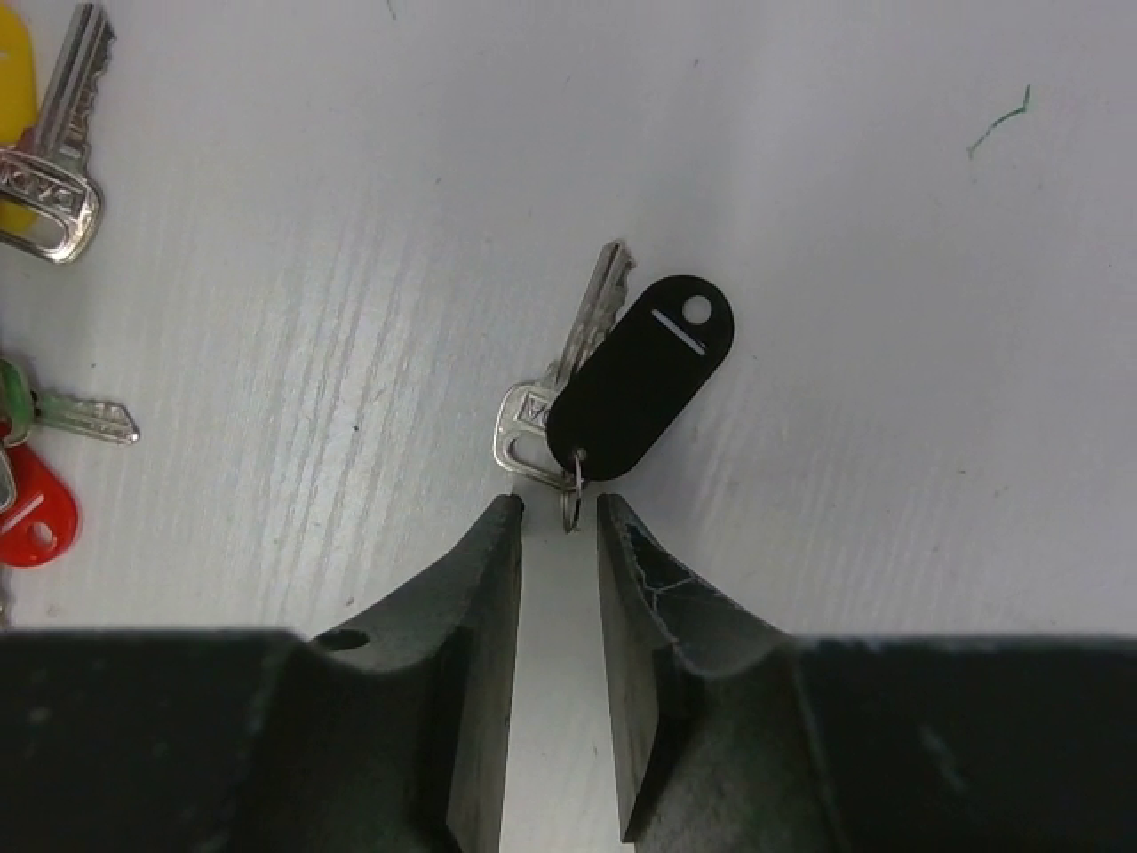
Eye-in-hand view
Estimate the black-tagged key near x=668, y=345's real width, not how big it looks in the image.
[A] 0.8 inches
[B] 2.2 inches
[C] 1.4 inches
[D] 3.6 inches
-> [A]
How far are the silver key near x=45, y=178 and the black-tagged key near x=668, y=345 from each other?
[A] 5.2 inches
[B] 10.1 inches
-> [A]
What's the overall length of the black-tagged key near x=668, y=345?
[A] 1.2 inches
[B] 0.7 inches
[C] 3.2 inches
[D] 1.9 inches
-> [D]
Tell me how far into the scene the black-tagged key near x=668, y=345 sits, measured from the camera.
[A] 23.1 inches
[B] 5.7 inches
[C] 14.4 inches
[D] 9.1 inches
-> [B]
Camera-to-silver key near x=45, y=178 range?
[A] 9.5 inches
[B] 5.6 inches
-> [B]
